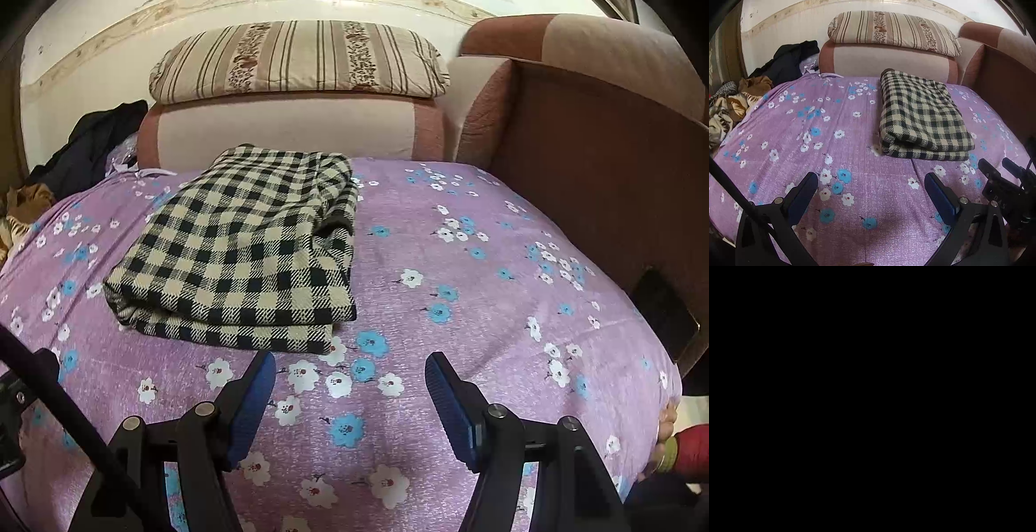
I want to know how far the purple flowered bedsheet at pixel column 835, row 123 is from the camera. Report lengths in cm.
The camera is 29.1 cm from the purple flowered bedsheet at pixel column 835, row 123.
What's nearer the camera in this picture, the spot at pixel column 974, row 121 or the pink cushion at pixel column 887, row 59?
The spot at pixel column 974, row 121 is closer to the camera.
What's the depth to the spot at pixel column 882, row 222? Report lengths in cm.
14.1 cm or so.
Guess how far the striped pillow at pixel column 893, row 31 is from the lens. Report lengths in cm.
45.1 cm, roughly.
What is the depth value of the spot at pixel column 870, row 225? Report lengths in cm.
13.7 cm from the camera.
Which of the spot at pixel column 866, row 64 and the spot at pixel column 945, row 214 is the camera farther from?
It would be the spot at pixel column 866, row 64.
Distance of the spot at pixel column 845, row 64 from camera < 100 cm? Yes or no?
Yes.
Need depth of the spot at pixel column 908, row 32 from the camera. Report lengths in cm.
It's about 45.5 cm away.
